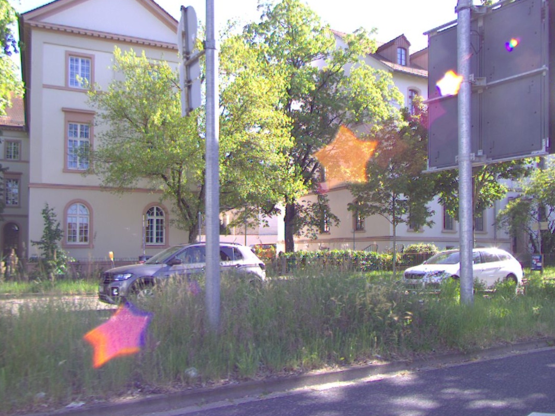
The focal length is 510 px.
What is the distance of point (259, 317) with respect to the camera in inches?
234

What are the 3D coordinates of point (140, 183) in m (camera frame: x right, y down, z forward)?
(-7.52, -1.30, 27.83)

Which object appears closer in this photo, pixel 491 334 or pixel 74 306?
pixel 74 306

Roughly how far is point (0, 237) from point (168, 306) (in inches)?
1876

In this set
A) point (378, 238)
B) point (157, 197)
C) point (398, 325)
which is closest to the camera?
point (398, 325)

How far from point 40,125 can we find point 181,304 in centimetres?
2345

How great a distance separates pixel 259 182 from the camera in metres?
24.3

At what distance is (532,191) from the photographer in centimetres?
3954

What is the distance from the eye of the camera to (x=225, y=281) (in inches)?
294

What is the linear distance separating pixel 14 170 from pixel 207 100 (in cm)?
4775

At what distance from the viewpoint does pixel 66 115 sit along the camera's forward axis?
86.6ft

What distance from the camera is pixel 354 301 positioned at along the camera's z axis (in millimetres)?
6554

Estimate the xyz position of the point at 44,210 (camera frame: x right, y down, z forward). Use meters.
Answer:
(-11.08, 0.12, 23.85)

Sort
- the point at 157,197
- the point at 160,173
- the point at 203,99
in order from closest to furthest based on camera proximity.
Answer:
the point at 203,99 → the point at 160,173 → the point at 157,197

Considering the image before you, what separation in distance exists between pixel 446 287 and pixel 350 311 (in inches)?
174

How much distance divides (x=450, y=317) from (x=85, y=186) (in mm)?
23286

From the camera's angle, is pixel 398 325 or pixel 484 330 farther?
pixel 484 330

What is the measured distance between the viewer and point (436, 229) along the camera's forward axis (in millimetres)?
38864

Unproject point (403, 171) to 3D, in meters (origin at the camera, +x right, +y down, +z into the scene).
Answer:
(5.53, -1.52, 22.88)

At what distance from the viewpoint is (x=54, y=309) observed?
195 inches

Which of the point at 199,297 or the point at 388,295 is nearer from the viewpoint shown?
the point at 199,297

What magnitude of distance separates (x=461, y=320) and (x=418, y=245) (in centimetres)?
2658

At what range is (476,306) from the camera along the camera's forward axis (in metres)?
7.75
